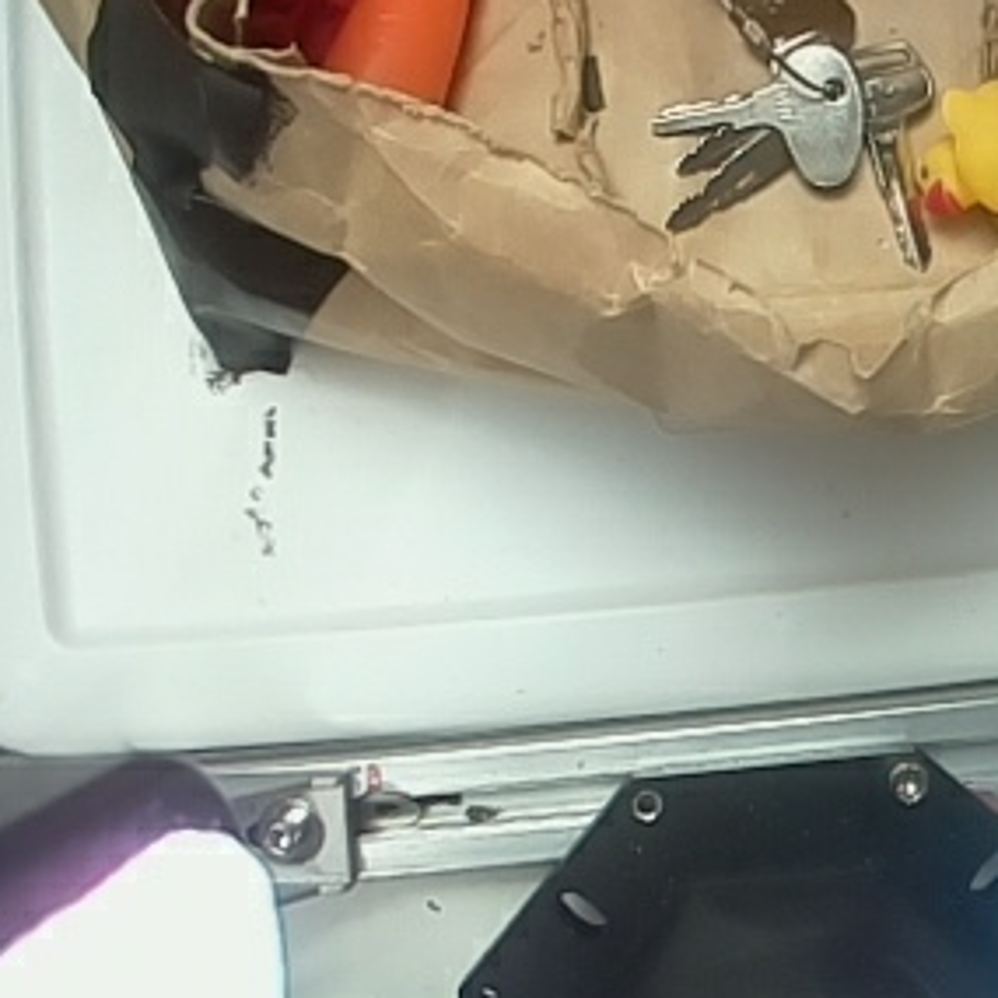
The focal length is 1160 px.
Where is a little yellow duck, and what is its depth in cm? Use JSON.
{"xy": [989, 162], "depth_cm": 26.3}
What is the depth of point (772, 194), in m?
0.285
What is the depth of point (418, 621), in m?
0.282
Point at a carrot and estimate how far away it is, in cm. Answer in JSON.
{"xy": [397, 40], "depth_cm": 26.3}
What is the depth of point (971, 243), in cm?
27.8
